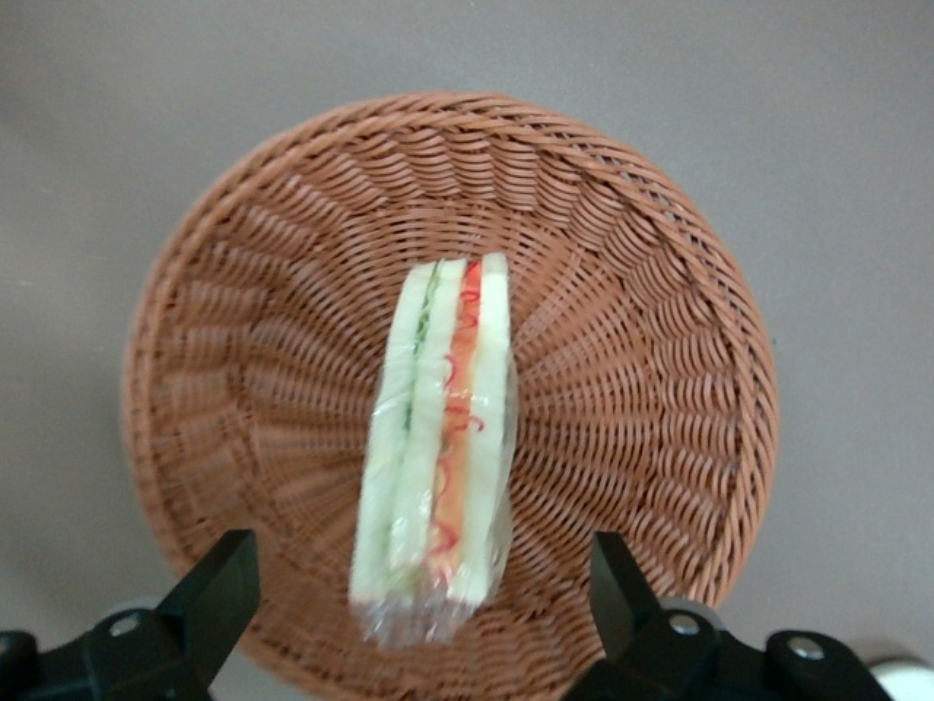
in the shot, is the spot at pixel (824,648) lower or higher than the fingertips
lower
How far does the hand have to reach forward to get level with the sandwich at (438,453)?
about 3.9 centimetres
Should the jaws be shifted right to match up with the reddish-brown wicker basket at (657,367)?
yes
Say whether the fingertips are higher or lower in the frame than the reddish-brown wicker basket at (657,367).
lower
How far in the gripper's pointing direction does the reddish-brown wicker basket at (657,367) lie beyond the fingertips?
about 11.5 centimetres
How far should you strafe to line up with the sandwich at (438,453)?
right 0.1 centimetres
